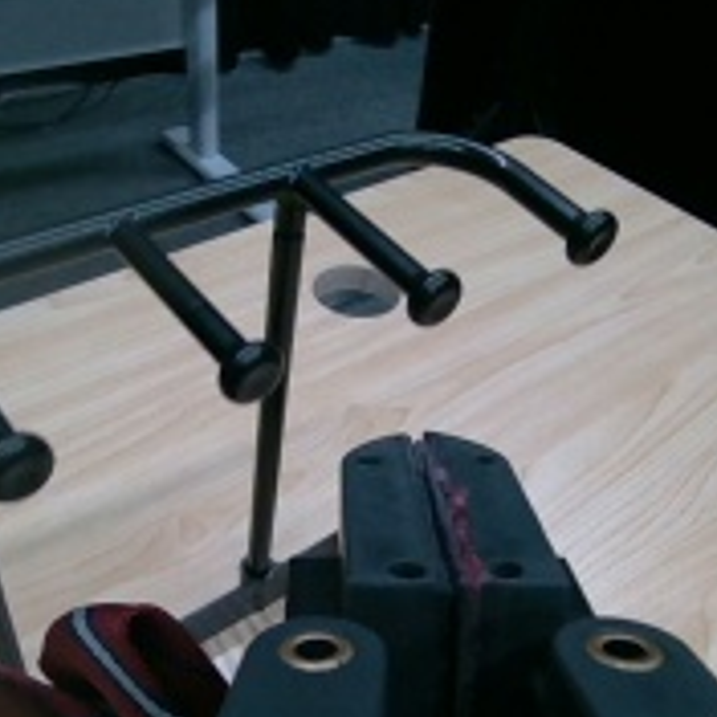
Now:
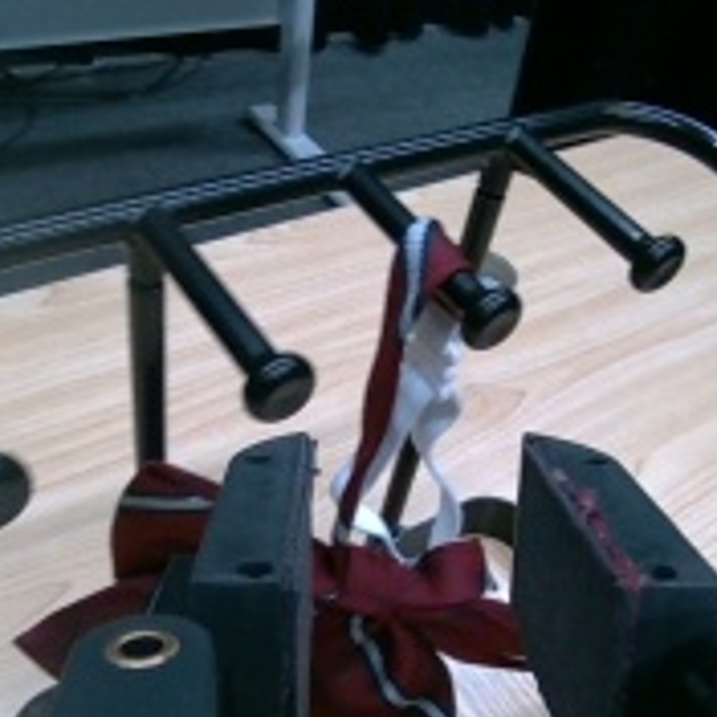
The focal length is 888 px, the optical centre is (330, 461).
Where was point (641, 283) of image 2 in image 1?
[420, 316]
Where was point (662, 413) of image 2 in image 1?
[547, 418]
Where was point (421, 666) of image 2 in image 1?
hidden
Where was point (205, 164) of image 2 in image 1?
[121, 192]
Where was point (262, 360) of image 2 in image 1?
out of view
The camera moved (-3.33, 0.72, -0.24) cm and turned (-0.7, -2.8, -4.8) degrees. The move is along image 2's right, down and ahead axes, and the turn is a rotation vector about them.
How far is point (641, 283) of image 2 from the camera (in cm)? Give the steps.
In image 1: (420, 316)
Lens distortion: small
With the camera's turn undone = (420, 316) rotated by (0.7, 2.8, 4.8) degrees = (477, 314)
Shift in x = 477 - 641 = -164 px
Pixels from centre = 477 - 330 = 147 px
Depth = (focal length × move right - pixels from centre × move ahead) / shift = (888 × (-3.33) - 147 × (-0.24)) / (-164) = (-2957.04 - (-35.28)) / (-164) = -2921.76 / (-164) = 17.8 cm
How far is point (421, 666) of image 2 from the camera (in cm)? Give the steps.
In image 1: hidden, so can't triangulate
Depth by eye ≈ 24.7 cm
